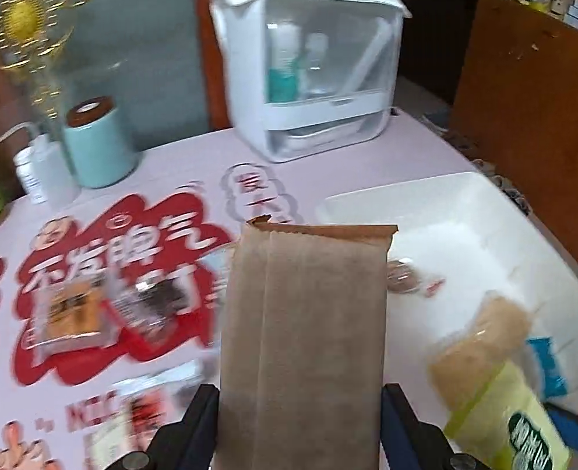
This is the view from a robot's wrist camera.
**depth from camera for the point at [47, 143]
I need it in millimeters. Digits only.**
473

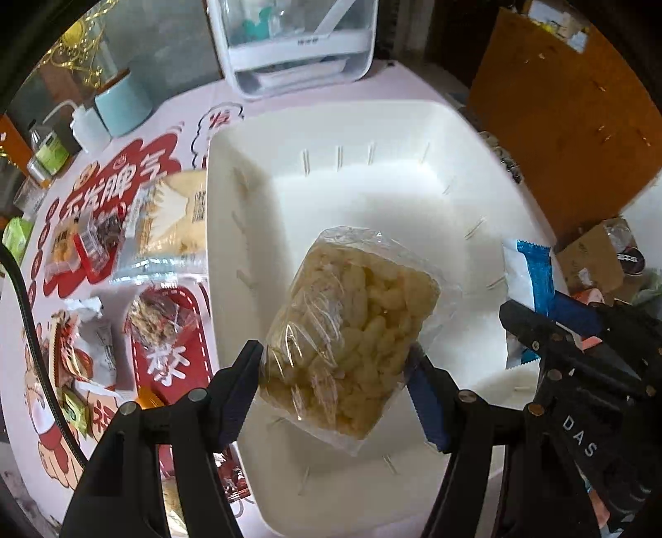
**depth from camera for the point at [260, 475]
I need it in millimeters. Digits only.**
111

